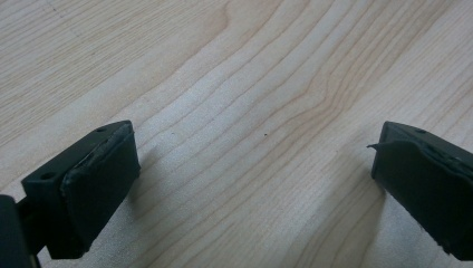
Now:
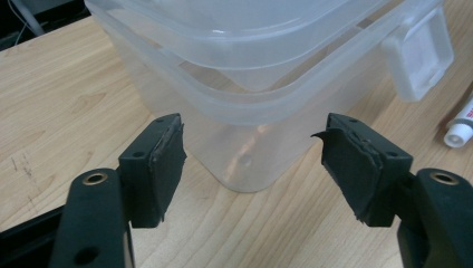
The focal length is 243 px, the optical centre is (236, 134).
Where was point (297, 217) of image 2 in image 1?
[401, 15]
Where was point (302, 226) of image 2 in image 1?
[410, 24]
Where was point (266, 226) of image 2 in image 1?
[361, 22]
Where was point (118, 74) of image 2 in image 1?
out of view
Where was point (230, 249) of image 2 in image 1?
[316, 42]
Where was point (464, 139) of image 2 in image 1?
out of view
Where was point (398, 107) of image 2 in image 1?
out of view
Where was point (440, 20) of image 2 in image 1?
out of view
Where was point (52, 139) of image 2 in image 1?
out of view
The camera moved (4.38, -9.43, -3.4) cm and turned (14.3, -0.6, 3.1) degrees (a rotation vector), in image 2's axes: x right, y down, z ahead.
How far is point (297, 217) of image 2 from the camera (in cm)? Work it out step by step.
Same point in image 1: (401, 15)
Lens distortion: small
Corrected for the turn = (401, 15) rotated by (-14.3, 0.6, -3.1) degrees = (386, 75)
Disparity in y = 75 - 217 = -142 px
Pixels from centre = 75 - 134 = -59 px
Depth = (focal length * move down - pixels from centre * move ahead) / disparity = (243 * (-9.43) - (-59) * (-3.4)) / (-142) = (-2291.49 - 200.6) / (-142) = -2492.09 / (-142) = 17.5 cm
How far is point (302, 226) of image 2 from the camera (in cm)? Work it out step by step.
Same point in image 1: (410, 24)
Lens distortion: small
Corrected for the turn = (410, 24) rotated by (-14.3, 0.6, -3.1) degrees = (396, 82)
Disparity in y = 82 - 226 = -144 px
Pixels from centre = 82 - 134 = -52 px
Depth = (focal length * move down - pixels from centre * move ahead) / disparity = (243 * (-9.43) - (-52) * (-3.4)) / (-144) = (-2291.49 - 176.8) / (-144) = -2468.29 / (-144) = 17.1 cm
